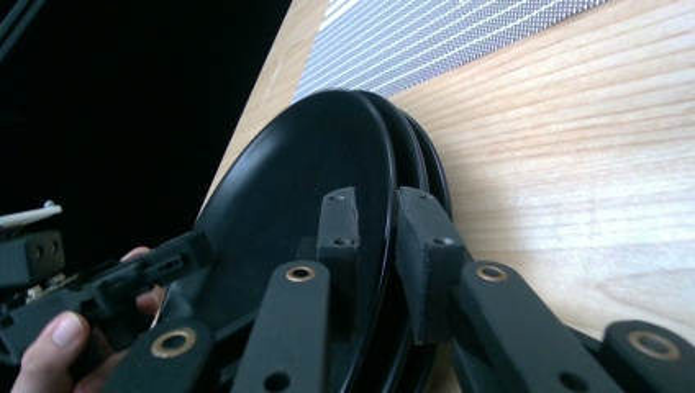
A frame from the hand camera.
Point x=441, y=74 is 0 mm above the table.
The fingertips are 51 mm off the table.
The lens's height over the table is 122 mm.
